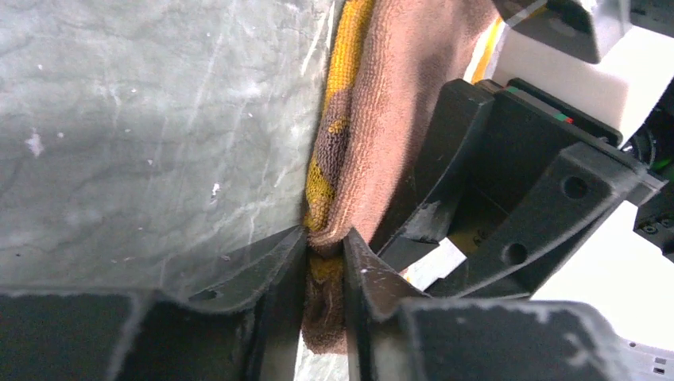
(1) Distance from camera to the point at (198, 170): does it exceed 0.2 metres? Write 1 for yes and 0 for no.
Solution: 0
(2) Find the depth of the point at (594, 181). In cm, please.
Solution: 10.7 centimetres
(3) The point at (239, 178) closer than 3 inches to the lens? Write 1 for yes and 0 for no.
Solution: 0
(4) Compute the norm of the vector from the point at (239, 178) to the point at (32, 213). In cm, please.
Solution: 5.5 centimetres
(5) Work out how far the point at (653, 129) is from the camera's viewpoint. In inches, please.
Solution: 6.6 inches
